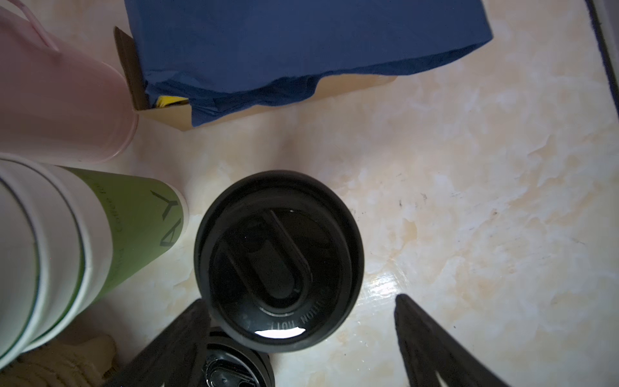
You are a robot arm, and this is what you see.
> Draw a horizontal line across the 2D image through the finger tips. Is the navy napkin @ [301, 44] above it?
yes
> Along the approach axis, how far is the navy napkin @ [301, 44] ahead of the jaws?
8.5 cm
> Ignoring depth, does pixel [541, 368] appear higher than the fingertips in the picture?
no
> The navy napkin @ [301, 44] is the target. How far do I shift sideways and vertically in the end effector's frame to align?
0.1 cm to the left / 10.0 cm up
